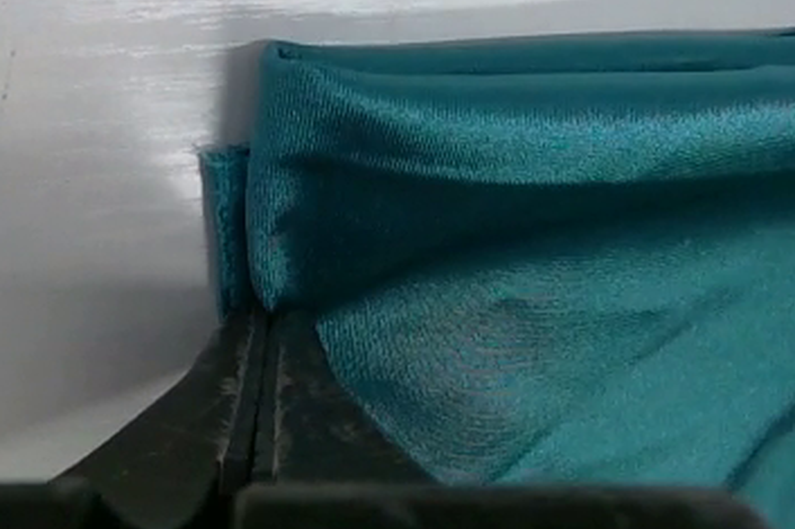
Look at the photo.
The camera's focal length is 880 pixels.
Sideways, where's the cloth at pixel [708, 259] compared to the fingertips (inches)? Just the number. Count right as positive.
3.8
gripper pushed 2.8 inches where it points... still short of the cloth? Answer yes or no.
no
